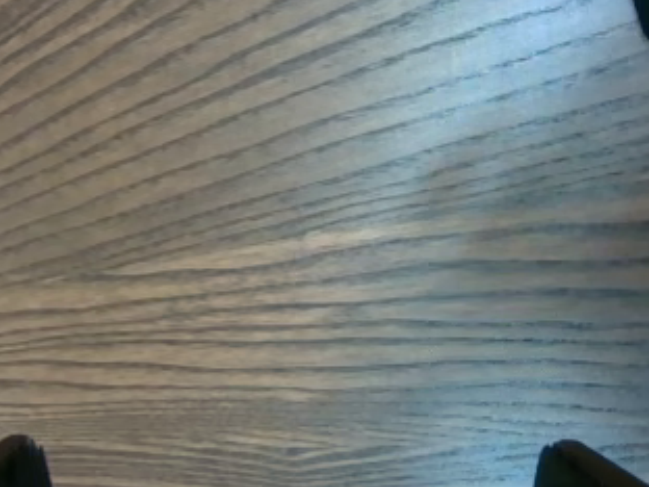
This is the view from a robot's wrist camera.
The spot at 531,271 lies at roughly 18.9cm from the camera.
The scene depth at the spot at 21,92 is 24.2cm.
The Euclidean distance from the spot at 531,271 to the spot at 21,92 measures 18.8cm.
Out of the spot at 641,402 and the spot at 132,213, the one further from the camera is the spot at 132,213.
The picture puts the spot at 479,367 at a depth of 20.2cm.
